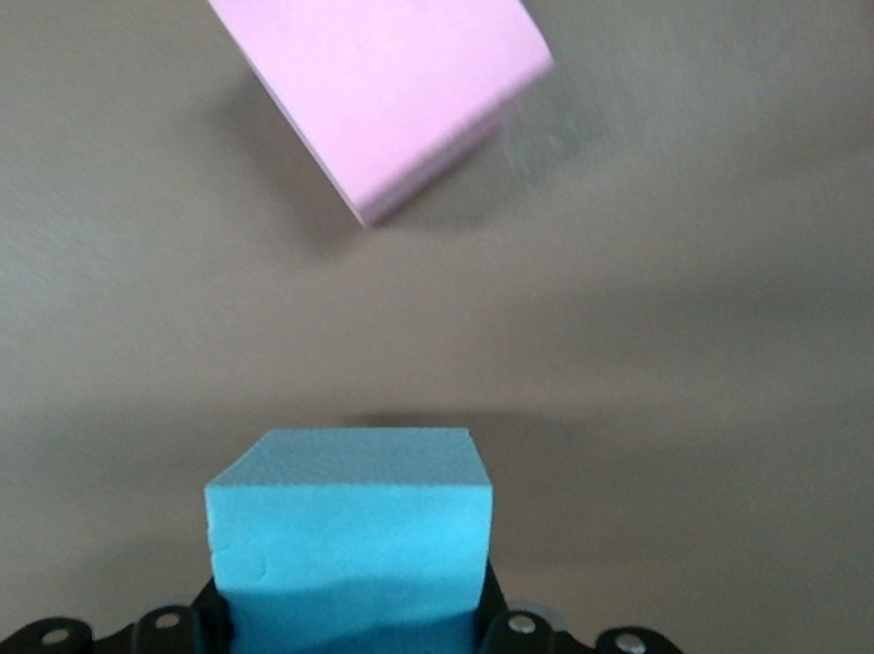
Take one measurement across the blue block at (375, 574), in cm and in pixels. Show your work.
Actual span ≈ 5.6 cm
Endpoints: (214, 574), (483, 574)
Span in the image = 483 - 214 = 269 px
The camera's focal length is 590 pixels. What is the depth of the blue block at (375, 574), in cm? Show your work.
Distance = focal length × actual span / span in the image = 590 × 5.6 / 269 = 12.3 cm
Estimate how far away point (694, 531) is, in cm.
21.4
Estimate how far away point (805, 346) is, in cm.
20.3
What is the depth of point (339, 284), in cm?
20.0
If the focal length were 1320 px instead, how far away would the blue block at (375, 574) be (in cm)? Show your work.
Distance = focal length × actual span / span in the image = 1320 × 5.6 / 269 = 27.5 cm
